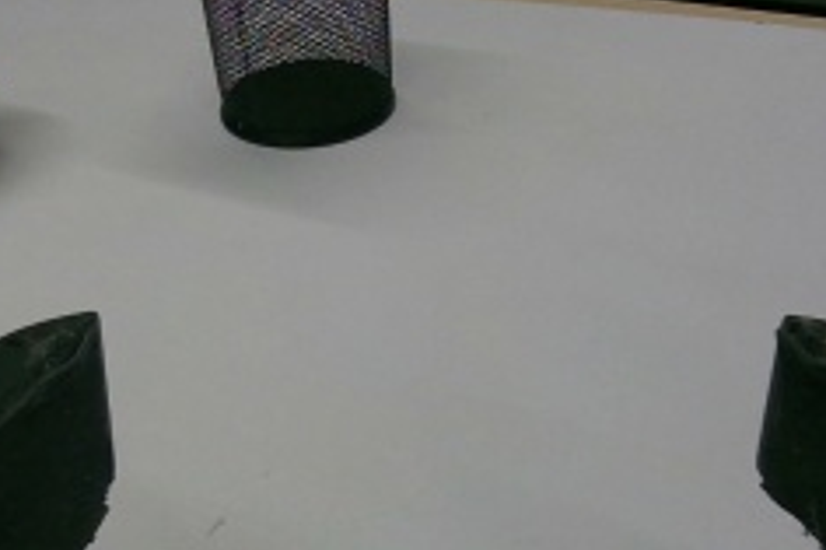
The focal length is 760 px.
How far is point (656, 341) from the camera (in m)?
0.228
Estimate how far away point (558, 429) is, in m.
0.205
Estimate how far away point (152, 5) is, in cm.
49.5
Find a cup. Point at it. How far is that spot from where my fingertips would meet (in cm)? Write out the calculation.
Where the fingertips would meet: at (426, 344), depth ≈ 11.2 cm
Cup: at (295, 12), depth ≈ 29.8 cm
Forward = object depth − fingertip depth = 29.8 − 11.2 = 18.6 cm
Right of the fingertips ≈ -3.6 cm
Down from the fingertips ≈ -11.9 cm
Distance = √(forward² + right² + down²) = √(18.6² + (-3.6)² + (-11.9)²) = 22.4 cm
